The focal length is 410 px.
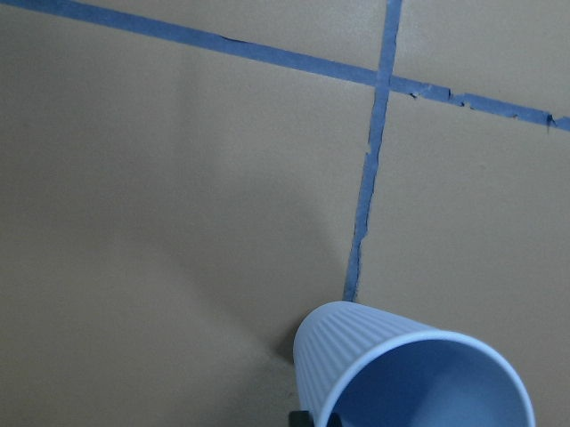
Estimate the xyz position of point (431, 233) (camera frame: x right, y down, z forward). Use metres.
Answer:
(0.095, 0.011, 0.271)

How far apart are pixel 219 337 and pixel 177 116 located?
0.131m

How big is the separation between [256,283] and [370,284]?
0.073 metres

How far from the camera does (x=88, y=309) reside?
230mm

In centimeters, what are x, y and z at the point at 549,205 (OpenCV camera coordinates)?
(18.5, -0.8, 28.8)

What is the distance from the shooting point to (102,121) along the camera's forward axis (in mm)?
229

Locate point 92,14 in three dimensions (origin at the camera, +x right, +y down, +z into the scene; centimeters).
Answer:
(-10.6, -11.0, 22.6)

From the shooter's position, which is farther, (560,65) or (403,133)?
(560,65)

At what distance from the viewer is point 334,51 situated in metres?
0.254

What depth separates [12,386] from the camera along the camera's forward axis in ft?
0.731

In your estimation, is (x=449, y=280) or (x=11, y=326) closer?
(x=11, y=326)

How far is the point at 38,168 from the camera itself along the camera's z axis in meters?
0.223

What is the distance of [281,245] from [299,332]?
52mm

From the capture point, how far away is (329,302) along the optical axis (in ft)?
0.845

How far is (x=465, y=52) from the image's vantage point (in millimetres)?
272

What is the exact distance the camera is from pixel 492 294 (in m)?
0.281

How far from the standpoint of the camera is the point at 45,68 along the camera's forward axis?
222 mm

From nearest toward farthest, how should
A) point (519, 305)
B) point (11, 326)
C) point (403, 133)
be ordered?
point (11, 326), point (403, 133), point (519, 305)

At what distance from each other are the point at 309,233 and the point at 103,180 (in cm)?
12.2

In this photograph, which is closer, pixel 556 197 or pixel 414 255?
pixel 414 255

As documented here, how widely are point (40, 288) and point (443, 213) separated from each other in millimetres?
245

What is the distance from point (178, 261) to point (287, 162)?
0.087m

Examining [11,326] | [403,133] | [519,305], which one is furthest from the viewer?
[519,305]
